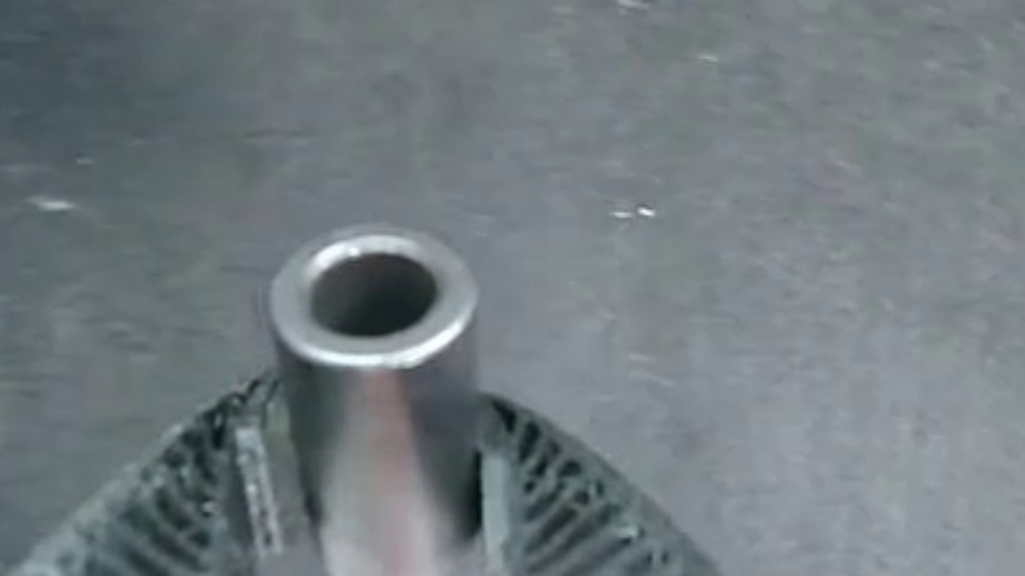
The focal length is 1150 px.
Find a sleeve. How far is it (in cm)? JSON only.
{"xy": [375, 375], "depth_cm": 10.1}
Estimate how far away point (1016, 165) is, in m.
0.199
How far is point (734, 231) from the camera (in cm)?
19.5
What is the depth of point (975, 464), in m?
0.208
